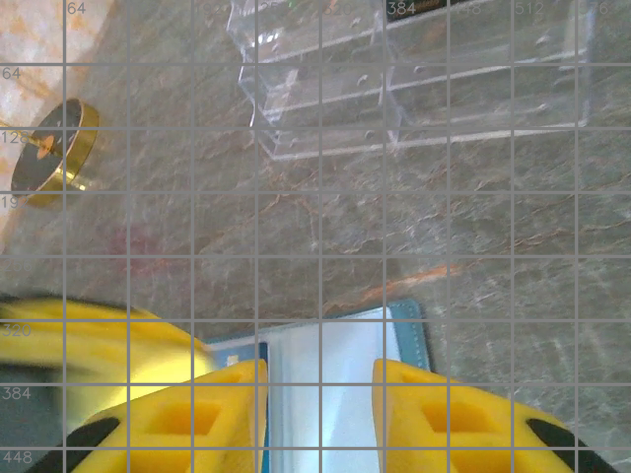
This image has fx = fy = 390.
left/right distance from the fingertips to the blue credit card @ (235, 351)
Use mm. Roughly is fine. 54 millimeters to the left or so.
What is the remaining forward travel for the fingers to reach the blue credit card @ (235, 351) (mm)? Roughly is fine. Roughly 117 millimeters.
